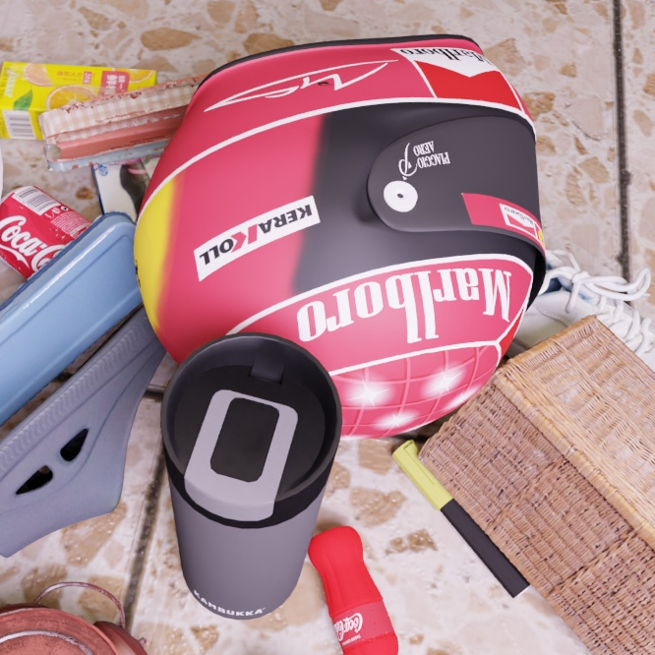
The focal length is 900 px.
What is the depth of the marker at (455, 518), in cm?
61.6
